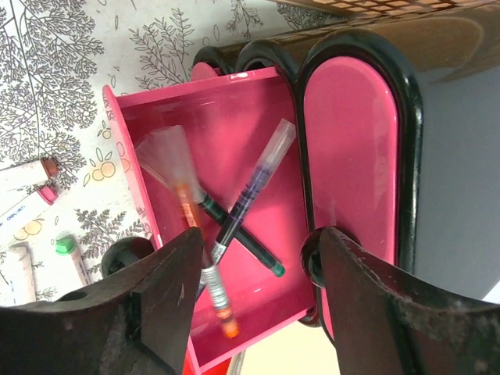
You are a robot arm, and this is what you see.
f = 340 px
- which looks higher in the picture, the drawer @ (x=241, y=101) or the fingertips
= The drawer @ (x=241, y=101).
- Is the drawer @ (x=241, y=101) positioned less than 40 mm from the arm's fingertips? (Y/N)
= N.
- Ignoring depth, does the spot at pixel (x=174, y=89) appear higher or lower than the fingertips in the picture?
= Higher.
